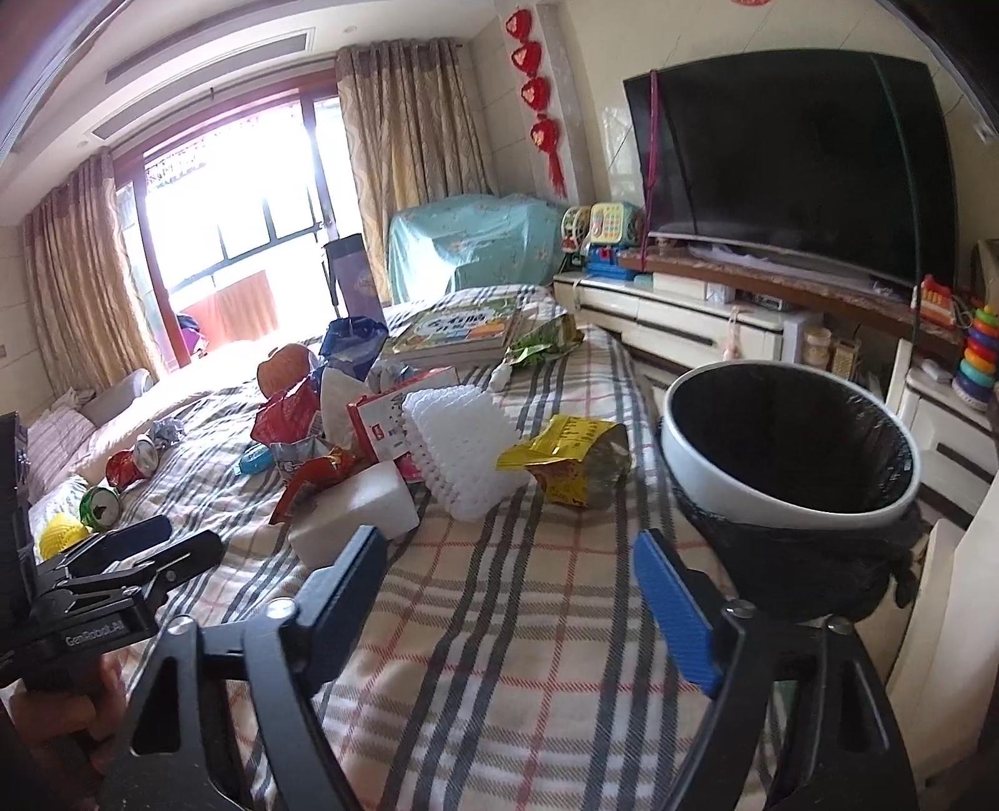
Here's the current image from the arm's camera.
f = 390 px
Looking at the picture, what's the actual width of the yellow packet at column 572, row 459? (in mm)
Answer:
74
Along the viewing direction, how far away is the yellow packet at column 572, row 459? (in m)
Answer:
0.199
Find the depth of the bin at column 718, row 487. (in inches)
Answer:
6.9
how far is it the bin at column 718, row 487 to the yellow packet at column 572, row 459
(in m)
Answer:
0.080
